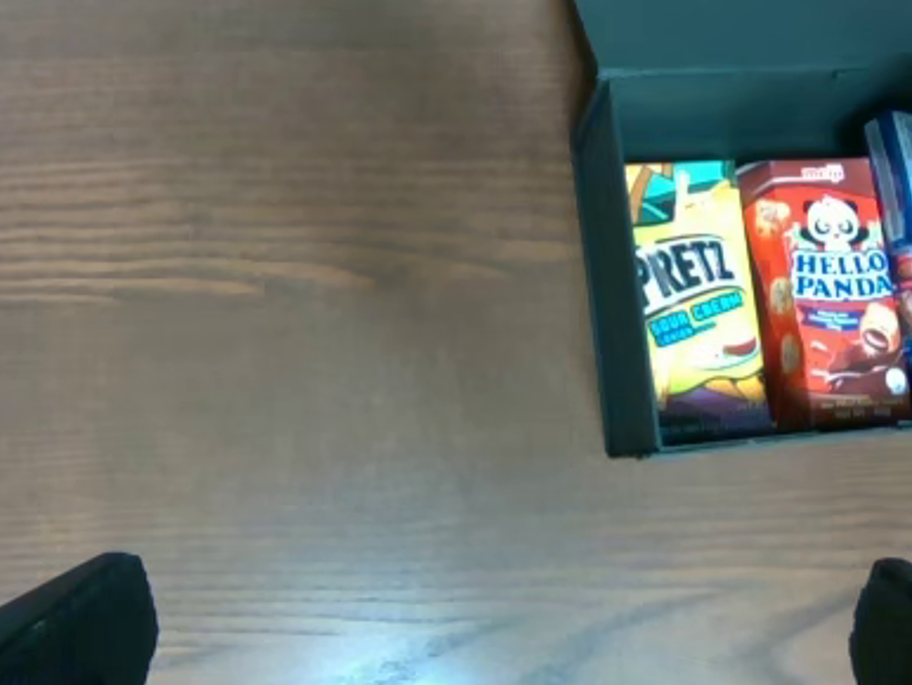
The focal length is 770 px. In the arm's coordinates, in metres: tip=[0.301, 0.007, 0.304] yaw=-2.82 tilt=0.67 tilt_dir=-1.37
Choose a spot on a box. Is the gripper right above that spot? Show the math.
Box: at (757, 46)
Spot straight below the gripper: (435, 515)
Offset right in the picture ≈ 0.153 m
Offset up in the picture ≈ 0.234 m
Picture right, in the arm's axes = (cos(yaw), sin(yaw)) = (cos(-2.82), sin(-2.82)) = (-0.949, -0.316)
Picture up, in the arm's axes = (-sin(yaw), cos(yaw)) = (0.316, -0.949)
Move = offset right * picture right + offset up * picture up = 0.153 * (-0.949, -0.316) + 0.234 * (0.316, -0.949) = (-0.071, -0.270) m
Goal = tip + move = (0.301, 0.007) + (-0.071, -0.270) = (0.230, -0.263) m
Distance to move = sqrt((-0.071)^2 + (-0.270)^2) = 0.279 m
Lined up (within 0.02 m)? 0.279 >= 0.02, so no
